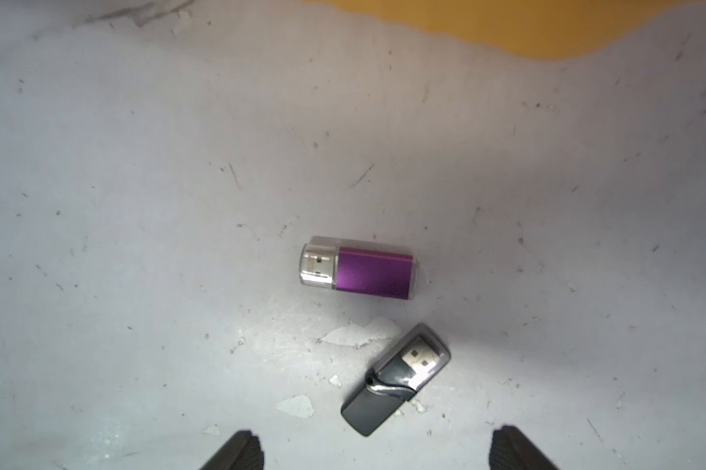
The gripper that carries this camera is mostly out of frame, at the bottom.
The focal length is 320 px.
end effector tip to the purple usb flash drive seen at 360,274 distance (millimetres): 61
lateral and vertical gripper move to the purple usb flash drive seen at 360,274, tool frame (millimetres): left by 6, up by 24
